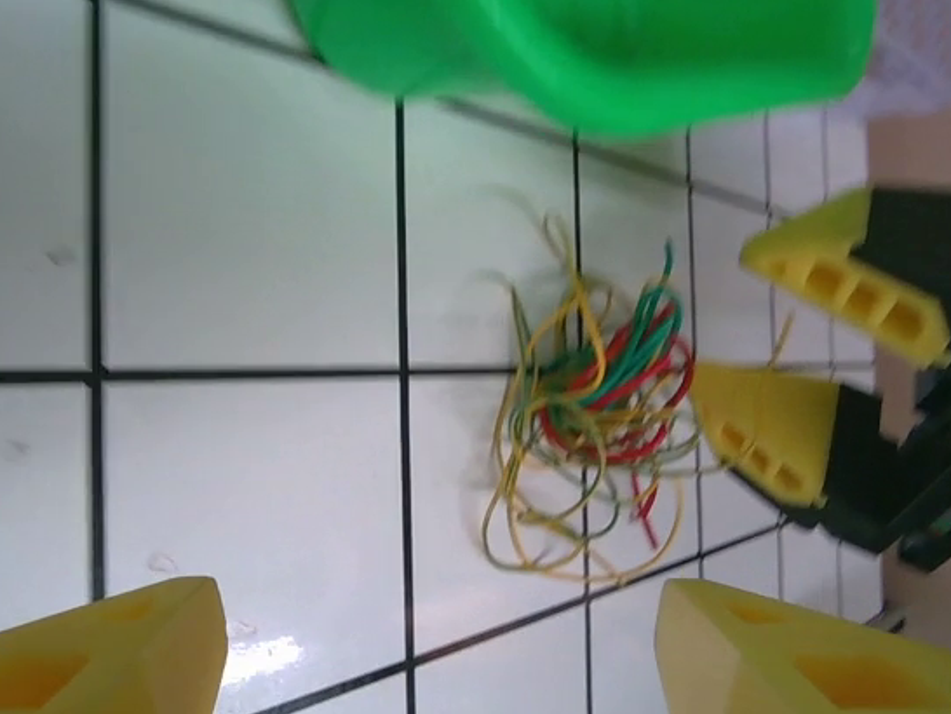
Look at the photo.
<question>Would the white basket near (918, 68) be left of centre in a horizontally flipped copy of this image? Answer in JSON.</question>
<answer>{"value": "yes"}</answer>
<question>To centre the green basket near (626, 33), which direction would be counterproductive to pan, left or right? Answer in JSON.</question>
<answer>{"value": "left"}</answer>
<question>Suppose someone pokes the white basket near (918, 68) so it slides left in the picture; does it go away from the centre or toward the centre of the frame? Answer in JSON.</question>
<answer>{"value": "toward the centre"}</answer>
